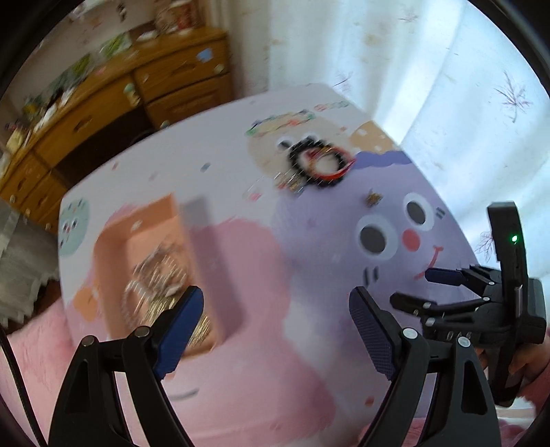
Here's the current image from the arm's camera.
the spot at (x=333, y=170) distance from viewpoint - 29.8 cm
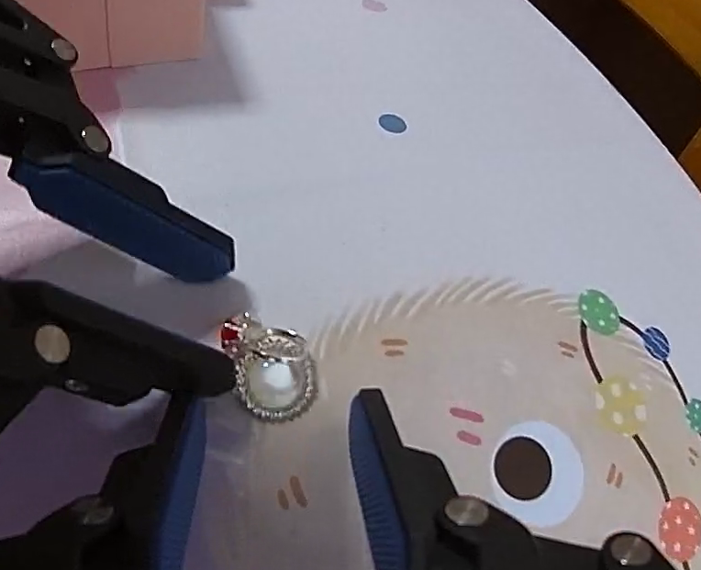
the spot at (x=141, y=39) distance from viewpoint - 18.2 cm
